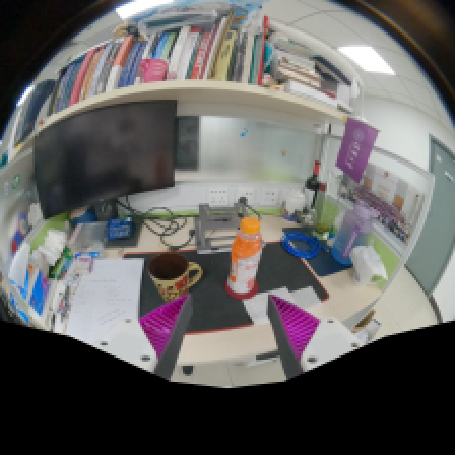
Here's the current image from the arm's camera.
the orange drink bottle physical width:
54 mm
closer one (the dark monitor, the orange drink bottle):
The orange drink bottle
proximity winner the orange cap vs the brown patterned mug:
The orange cap
